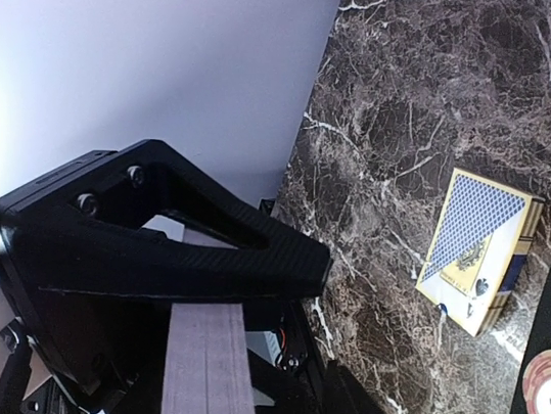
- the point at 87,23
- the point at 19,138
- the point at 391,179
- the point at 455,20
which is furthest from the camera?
the point at 19,138

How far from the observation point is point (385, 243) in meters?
0.31

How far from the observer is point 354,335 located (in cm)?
33.2

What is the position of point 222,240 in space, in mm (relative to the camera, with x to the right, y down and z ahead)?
(-15, 10, 100)

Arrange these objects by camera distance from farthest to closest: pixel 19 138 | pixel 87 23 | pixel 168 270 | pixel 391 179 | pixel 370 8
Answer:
pixel 19 138, pixel 87 23, pixel 370 8, pixel 391 179, pixel 168 270

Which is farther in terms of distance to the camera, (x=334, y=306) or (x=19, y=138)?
(x=19, y=138)

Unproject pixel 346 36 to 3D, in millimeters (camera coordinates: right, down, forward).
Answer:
(91, -213, 399)

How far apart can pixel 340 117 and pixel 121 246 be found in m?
0.37

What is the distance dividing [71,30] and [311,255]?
1.603 ft

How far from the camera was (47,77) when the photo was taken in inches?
16.16

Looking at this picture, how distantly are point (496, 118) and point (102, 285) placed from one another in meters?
0.24

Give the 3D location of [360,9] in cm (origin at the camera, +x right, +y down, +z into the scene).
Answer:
(10.5, -23.6, 36.7)

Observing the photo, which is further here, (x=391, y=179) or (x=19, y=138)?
(x=19, y=138)

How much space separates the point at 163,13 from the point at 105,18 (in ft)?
0.27

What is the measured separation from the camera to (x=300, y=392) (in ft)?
0.40

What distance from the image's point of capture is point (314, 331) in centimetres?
41.0

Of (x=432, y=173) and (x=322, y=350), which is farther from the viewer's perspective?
(x=322, y=350)

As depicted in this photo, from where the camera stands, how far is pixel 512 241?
0.17 metres

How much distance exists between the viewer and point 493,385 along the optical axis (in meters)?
0.18

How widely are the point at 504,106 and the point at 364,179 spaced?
172mm

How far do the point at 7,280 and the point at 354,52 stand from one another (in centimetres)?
39.9

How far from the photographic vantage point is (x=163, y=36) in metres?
0.43

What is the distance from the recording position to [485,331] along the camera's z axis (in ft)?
0.61
